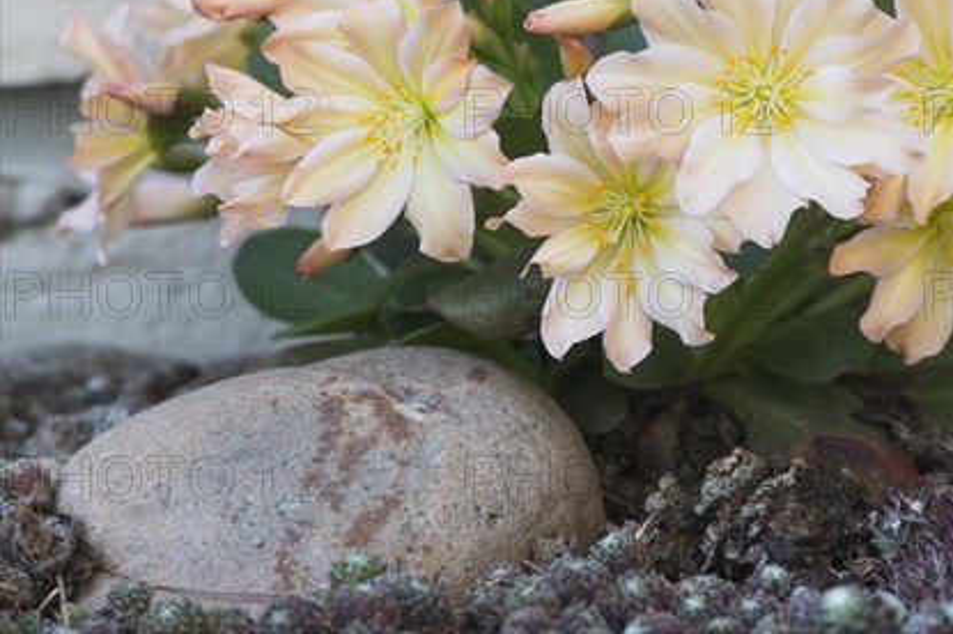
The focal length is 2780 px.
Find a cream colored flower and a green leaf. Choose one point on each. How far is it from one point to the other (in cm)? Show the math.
Cream colored flower: pixel (761, 86), depth ≈ 41.6 cm
Green leaf: pixel (814, 428), depth ≈ 45.6 cm
Difference across the image ≈ 5.6 cm
Depth difference = 45.6 - 41.6 = 4.0 cm
Straight-line distance = √(difference across the image² + depth difference²) = √(5.6² + 4.0²) = 6.9 cm
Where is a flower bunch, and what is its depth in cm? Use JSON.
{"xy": [653, 79], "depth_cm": 41.2}
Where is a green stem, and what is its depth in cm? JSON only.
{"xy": [765, 297], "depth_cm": 45.9}
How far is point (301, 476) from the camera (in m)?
0.421
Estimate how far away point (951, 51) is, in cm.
42.4
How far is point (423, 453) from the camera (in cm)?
42.7
